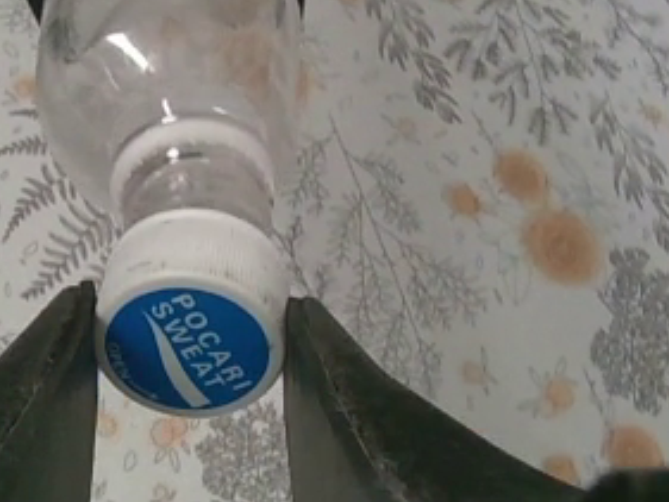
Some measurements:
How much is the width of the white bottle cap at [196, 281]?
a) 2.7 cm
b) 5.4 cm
a) 2.7 cm
